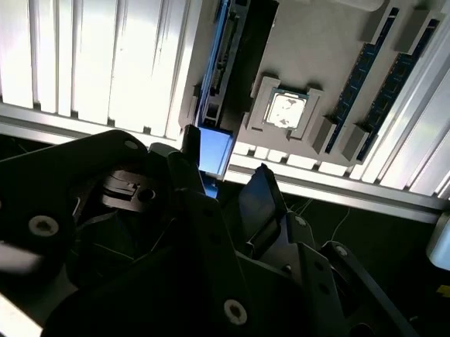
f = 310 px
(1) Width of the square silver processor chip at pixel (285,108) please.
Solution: About 3.5 cm, judging by the image.
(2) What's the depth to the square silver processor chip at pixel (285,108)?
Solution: Looks like 30.4 cm.
